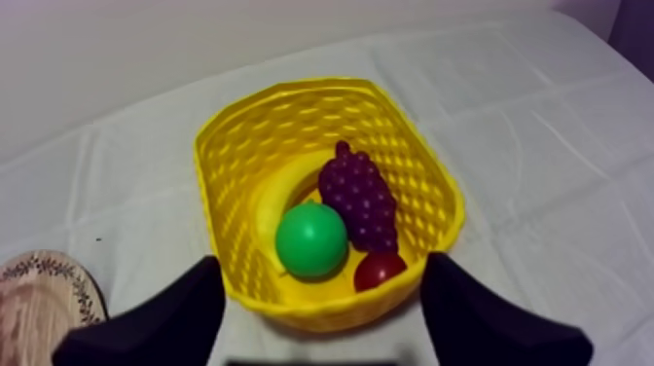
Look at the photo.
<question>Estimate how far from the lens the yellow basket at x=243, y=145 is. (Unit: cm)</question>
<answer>Approx. 36.6 centimetres</answer>
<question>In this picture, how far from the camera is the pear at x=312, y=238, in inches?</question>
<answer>Approx. 12.2 inches</answer>
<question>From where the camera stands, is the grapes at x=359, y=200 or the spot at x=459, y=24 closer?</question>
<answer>The grapes at x=359, y=200</answer>
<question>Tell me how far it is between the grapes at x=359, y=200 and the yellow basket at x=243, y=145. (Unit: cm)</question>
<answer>Approx. 12.6 centimetres</answer>
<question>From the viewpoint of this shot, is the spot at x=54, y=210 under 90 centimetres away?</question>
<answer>Yes</answer>
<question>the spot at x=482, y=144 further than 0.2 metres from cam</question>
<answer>Yes</answer>
